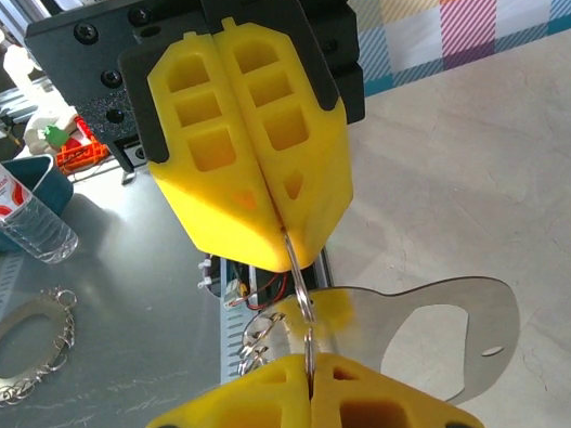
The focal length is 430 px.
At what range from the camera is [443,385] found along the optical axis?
1.201ft

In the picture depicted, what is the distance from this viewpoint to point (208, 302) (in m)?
0.51

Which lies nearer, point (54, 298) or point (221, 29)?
point (221, 29)

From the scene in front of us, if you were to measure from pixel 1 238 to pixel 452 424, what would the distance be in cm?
75.7

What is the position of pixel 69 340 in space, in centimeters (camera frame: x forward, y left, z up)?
(53.6, 26.8, -15.8)

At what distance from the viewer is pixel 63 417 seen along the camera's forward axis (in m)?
0.47

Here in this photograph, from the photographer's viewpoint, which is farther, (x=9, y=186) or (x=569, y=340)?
(x=9, y=186)

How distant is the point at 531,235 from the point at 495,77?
28.6 cm

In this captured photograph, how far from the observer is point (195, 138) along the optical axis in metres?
0.10

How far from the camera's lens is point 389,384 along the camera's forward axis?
0.07 meters

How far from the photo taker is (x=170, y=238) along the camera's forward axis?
605mm

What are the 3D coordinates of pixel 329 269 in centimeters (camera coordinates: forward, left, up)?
(48.4, -5.1, -6.3)

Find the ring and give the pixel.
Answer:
(305, 298)

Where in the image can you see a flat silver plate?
[449,310]

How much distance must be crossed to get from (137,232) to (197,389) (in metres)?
0.28

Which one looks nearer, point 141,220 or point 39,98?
point 141,220

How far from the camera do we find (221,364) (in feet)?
1.48

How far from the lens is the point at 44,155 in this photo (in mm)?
721

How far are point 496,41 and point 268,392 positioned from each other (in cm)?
77.6
